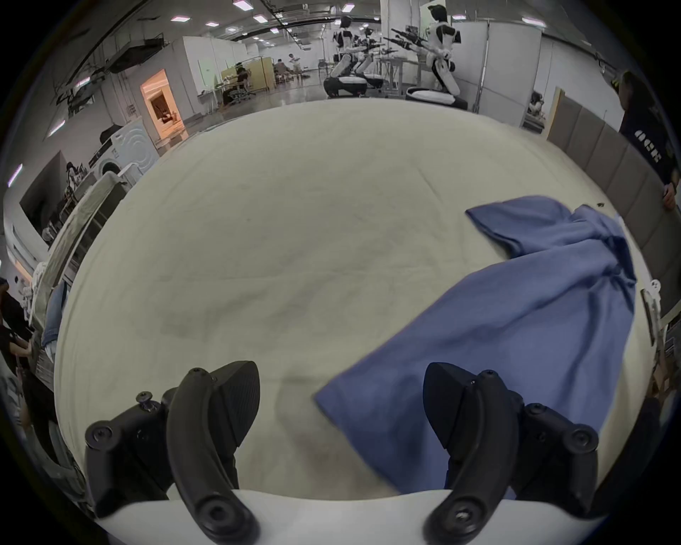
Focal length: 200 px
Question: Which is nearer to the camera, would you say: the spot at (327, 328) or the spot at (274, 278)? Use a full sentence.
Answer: In the depth comparison of the spot at (327, 328) and the spot at (274, 278), the closer one is the spot at (327, 328).

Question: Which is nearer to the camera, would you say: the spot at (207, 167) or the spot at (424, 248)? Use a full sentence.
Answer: In the depth comparison of the spot at (207, 167) and the spot at (424, 248), the closer one is the spot at (424, 248).

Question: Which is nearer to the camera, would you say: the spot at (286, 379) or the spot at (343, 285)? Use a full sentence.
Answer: In the depth comparison of the spot at (286, 379) and the spot at (343, 285), the closer one is the spot at (286, 379).

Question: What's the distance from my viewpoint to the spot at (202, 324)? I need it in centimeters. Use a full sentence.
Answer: The camera depth at the spot at (202, 324) is 12.8 cm.

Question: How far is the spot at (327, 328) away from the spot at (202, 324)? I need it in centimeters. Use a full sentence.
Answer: The 3D distance between the spot at (327, 328) and the spot at (202, 324) comes to 9.8 cm.

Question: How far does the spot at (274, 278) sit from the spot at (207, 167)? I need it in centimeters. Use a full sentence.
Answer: The segment joining the spot at (207, 167) and the spot at (274, 278) has a length of 29.1 cm.

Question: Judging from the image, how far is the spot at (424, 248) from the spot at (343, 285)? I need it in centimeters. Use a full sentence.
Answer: A straight line from the spot at (424, 248) to the spot at (343, 285) would be 7.4 cm long.

